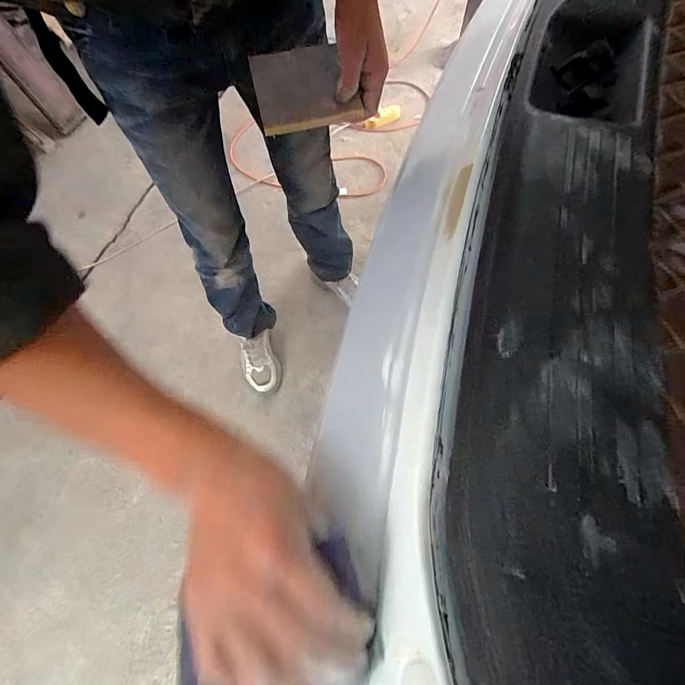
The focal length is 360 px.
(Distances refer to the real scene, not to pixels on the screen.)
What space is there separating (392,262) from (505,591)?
25.0 centimetres

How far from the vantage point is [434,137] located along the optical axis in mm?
385

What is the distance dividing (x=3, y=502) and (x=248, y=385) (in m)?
0.77

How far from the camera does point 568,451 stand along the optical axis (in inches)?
7.53

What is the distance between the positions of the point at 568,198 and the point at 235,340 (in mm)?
1066

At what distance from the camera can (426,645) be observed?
177mm

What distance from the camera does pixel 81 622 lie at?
2.884ft

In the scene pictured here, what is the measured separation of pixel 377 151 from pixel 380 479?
4.783 ft

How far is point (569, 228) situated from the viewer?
0.24 m

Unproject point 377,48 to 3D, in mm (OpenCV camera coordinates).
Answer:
(38, -323, 395)

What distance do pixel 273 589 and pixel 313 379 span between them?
3.078 feet

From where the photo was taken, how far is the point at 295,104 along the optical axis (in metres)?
0.42

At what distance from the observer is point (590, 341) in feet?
0.70

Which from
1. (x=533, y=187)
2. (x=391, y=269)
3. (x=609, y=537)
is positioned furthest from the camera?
(x=391, y=269)

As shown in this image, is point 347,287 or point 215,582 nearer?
point 215,582

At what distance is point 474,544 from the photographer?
178 millimetres

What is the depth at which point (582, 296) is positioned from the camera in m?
0.22

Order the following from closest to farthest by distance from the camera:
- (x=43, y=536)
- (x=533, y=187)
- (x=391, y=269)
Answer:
(x=533, y=187), (x=391, y=269), (x=43, y=536)

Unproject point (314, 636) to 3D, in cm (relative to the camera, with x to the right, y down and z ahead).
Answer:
(-1.4, 14.6, 17.8)

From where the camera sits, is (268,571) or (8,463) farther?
(8,463)

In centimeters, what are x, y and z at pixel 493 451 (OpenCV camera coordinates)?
(8.2, 5.9, 19.5)

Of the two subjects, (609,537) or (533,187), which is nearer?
(609,537)
